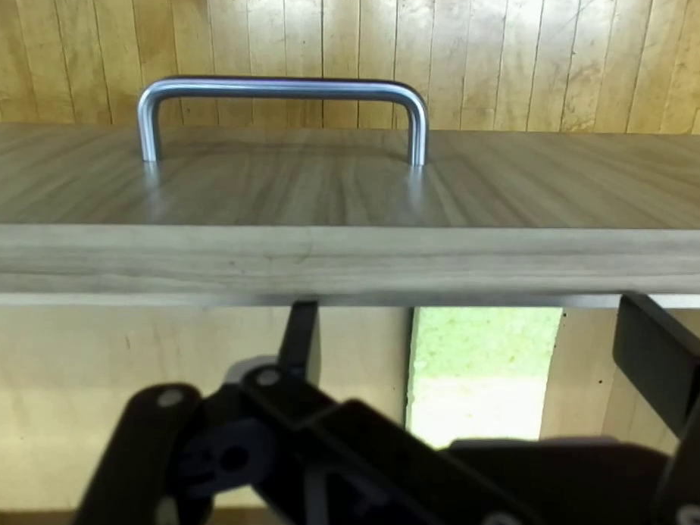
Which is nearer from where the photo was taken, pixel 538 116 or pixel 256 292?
pixel 256 292

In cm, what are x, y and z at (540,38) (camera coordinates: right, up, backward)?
(30.8, 36.2, -88.1)

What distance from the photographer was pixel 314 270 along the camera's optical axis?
0.151 metres

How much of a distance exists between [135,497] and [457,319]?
0.193 m

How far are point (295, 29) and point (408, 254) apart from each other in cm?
81.4

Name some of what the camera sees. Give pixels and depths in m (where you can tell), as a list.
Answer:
- metal handle [285,88]
- sponge [485,369]: 0.267 m

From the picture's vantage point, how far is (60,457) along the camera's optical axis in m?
0.307

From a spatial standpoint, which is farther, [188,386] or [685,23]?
[685,23]

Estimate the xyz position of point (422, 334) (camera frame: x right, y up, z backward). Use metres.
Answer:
(0.034, -0.034, -0.260)

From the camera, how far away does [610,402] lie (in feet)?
0.970

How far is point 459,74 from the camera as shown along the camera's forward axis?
0.901 m

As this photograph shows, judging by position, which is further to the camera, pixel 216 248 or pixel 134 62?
pixel 134 62

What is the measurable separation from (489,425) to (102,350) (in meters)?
0.198

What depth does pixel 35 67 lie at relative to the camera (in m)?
0.885

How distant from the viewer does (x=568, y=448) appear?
9.3cm

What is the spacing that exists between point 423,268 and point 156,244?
0.072 m

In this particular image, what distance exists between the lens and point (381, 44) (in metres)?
0.881

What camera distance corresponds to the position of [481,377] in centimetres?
26.8
